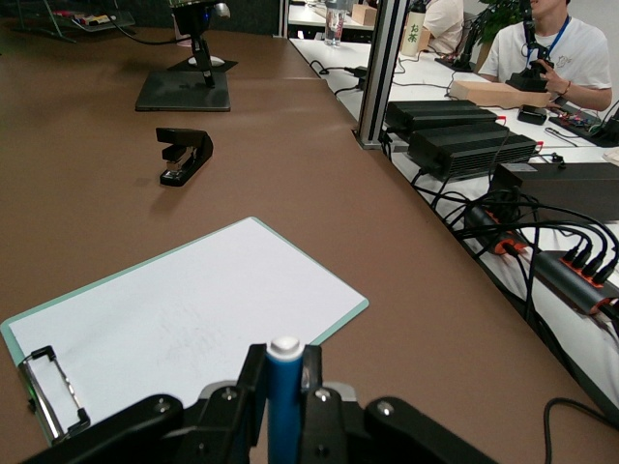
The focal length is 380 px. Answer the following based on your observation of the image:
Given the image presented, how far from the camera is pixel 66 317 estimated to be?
371 mm

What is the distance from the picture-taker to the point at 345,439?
9.3cm

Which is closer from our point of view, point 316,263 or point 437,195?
point 316,263

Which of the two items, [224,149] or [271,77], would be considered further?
[271,77]

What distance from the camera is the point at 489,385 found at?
0.36 metres

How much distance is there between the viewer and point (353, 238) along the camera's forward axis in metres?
0.53

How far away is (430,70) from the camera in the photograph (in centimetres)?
147.5

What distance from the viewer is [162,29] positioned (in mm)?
1537

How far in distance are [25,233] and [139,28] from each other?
1379 millimetres

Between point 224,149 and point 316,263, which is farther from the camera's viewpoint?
point 224,149

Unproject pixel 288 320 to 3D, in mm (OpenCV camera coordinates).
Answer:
(-24, 92, 397)

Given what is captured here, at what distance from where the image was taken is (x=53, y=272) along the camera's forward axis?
422mm

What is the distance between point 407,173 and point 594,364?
430 mm

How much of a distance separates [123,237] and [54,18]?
1.21 metres

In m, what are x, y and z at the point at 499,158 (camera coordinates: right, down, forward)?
(0.373, -0.150, 0.739)

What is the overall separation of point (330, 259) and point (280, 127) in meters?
0.45

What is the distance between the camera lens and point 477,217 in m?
0.57

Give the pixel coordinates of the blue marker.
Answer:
[285,396]
